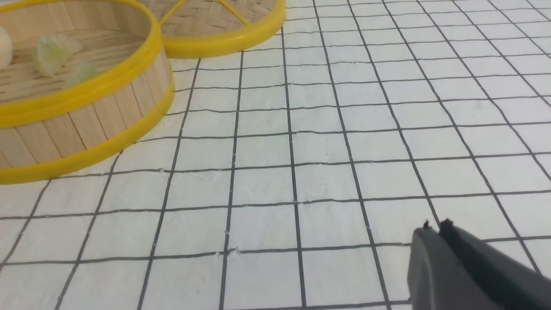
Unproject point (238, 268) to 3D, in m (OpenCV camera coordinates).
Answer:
(-0.029, 0.067, 0.248)

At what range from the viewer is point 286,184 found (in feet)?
0.983

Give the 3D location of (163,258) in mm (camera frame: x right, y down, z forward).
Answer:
(-78, 63, 256)

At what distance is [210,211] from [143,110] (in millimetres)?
122

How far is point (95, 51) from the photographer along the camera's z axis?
0.412m

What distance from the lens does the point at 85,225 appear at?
0.277 meters

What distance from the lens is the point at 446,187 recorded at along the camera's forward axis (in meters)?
0.292

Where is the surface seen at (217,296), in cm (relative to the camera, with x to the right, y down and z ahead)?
(-4.0, 8.0, 23.5)

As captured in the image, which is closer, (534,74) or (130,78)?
(130,78)

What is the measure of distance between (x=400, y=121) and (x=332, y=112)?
0.202 feet

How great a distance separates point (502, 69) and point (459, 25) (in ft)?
0.356

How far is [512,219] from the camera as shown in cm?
26.8

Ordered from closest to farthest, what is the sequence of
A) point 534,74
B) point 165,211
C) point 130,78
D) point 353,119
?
point 165,211
point 130,78
point 353,119
point 534,74

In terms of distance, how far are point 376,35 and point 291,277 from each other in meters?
0.342

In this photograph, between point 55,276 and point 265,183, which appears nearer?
point 55,276

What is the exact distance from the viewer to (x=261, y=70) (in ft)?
1.389

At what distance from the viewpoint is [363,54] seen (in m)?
0.442

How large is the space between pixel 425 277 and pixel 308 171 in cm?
22.6

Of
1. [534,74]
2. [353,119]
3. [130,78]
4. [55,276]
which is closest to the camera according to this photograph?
[55,276]

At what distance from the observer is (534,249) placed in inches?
9.83

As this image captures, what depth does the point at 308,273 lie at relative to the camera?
0.243m

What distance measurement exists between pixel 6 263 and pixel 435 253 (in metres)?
0.276

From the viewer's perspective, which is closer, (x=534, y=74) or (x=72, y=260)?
(x=72, y=260)
